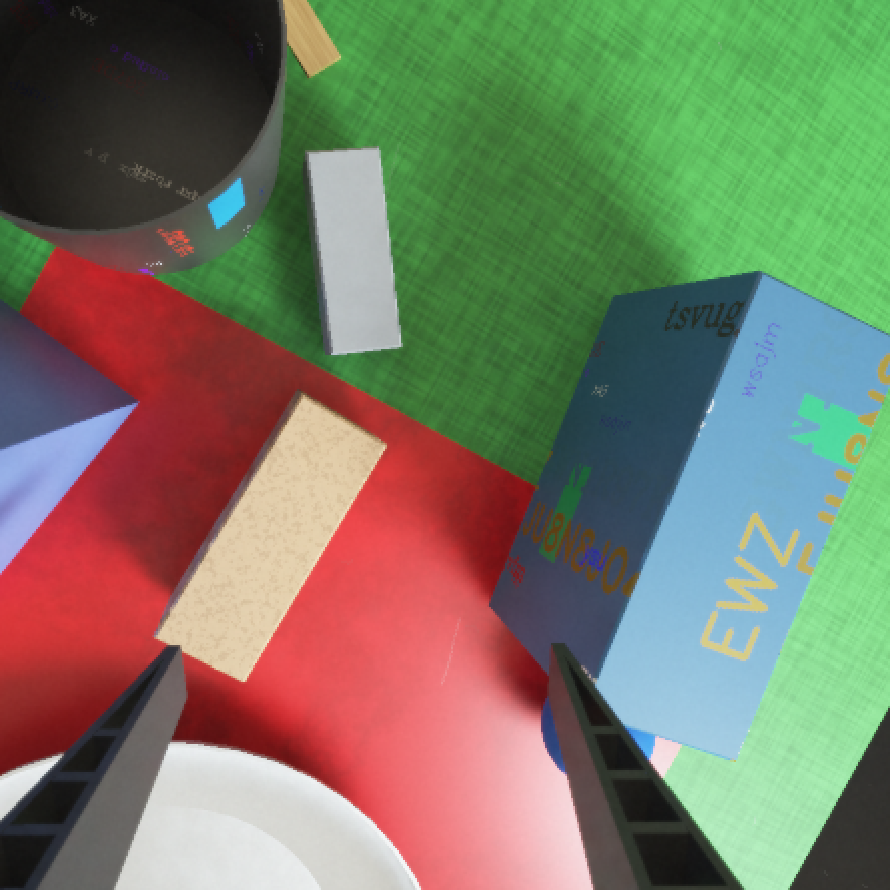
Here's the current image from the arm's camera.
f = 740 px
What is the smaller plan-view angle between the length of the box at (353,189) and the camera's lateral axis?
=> 84°
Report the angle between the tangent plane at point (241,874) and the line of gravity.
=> 90°
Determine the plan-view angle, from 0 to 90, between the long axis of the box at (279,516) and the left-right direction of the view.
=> 58°
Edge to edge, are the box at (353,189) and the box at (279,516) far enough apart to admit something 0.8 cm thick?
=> yes
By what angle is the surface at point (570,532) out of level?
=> 90°
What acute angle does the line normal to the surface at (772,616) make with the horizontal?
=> 90°
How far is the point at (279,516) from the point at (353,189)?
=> 10.0 cm
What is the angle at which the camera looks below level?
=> 75°
